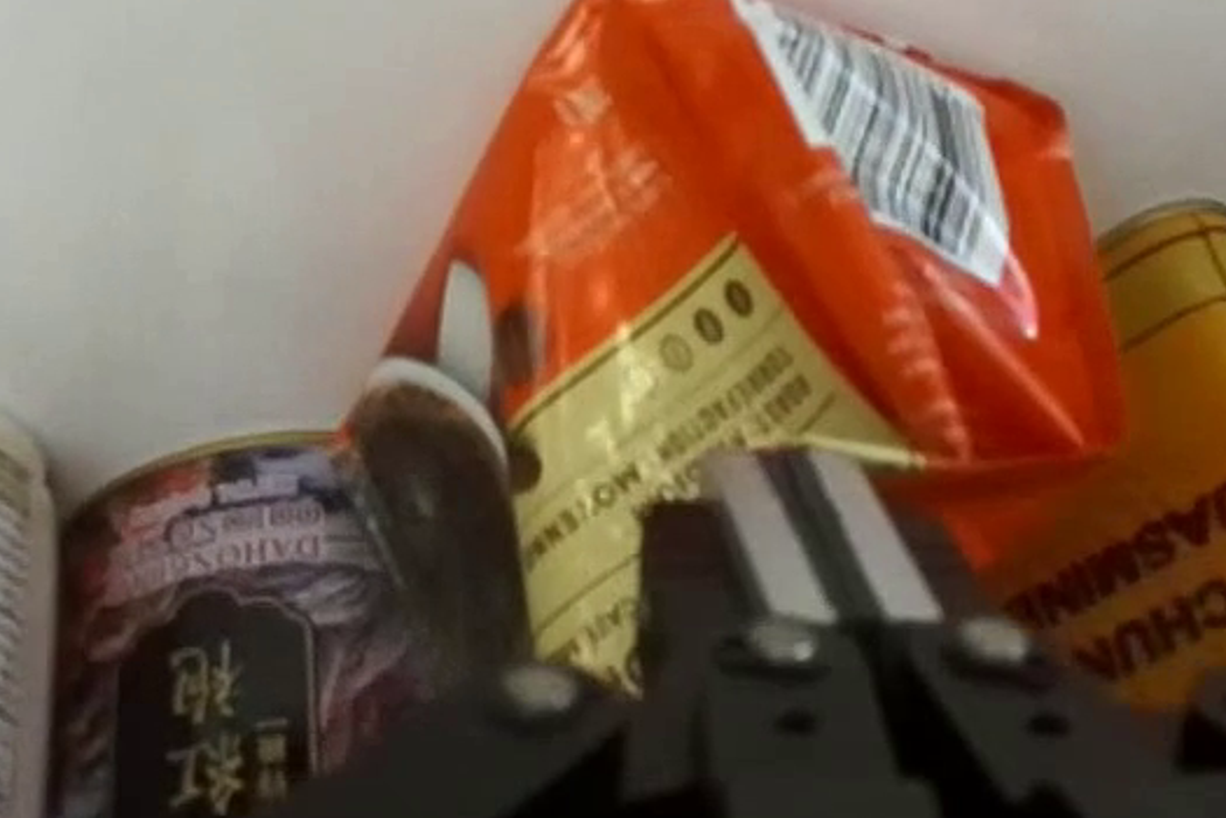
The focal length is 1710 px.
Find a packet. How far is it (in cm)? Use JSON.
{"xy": [764, 253], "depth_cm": 19.8}
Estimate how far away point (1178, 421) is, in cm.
23.1
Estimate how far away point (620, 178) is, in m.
0.206
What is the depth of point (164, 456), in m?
0.278
